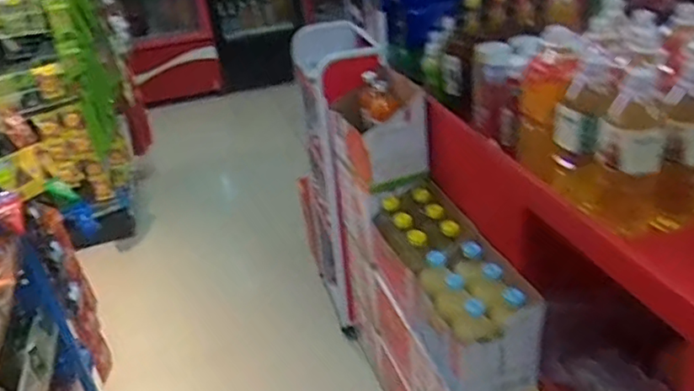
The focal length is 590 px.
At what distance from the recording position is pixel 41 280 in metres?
1.43

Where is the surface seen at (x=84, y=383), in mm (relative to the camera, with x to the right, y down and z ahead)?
(-699, 502, 1582)

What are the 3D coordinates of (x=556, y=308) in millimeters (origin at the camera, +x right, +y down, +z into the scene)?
(480, 260, 1362)

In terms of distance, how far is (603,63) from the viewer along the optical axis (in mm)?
1013

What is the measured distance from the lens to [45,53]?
8.142 feet

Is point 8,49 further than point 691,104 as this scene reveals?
Yes

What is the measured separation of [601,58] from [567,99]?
0.300 feet

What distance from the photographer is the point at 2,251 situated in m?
1.31

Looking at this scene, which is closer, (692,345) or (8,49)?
(692,345)

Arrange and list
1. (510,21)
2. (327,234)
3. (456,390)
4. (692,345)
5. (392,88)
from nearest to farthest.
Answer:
(692,345) < (456,390) < (510,21) < (392,88) < (327,234)

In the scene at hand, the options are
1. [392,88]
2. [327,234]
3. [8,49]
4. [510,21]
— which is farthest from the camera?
[8,49]

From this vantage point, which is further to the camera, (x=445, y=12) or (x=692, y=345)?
(x=445, y=12)

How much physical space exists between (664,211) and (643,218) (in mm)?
35

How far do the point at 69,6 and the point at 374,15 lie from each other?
135.6 centimetres

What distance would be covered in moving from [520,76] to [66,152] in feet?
7.27

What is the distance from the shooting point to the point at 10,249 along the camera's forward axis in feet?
4.30

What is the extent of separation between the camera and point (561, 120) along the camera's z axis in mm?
1049

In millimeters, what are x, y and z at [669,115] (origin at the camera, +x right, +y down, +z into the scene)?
(506, -126, 931)

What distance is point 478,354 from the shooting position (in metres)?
1.24

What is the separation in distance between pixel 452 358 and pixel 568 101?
59.4 centimetres

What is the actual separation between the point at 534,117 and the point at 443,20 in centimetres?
55.9

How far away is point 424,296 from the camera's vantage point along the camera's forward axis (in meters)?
1.38

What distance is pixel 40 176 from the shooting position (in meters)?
1.31
